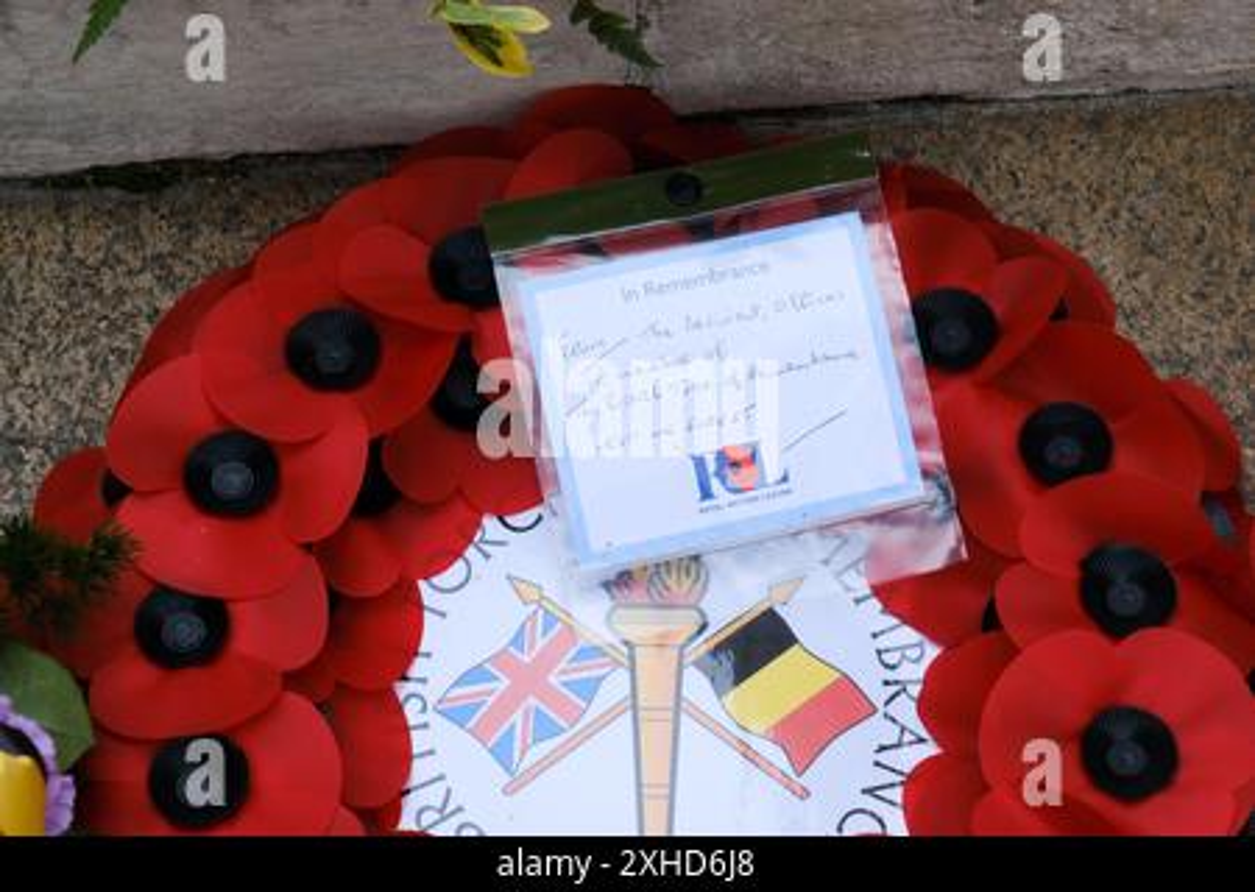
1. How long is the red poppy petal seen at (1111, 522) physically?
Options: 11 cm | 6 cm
6 cm
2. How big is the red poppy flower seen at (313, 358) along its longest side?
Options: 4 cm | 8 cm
8 cm
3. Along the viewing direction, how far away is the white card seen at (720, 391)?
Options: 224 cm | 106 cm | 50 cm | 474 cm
106 cm
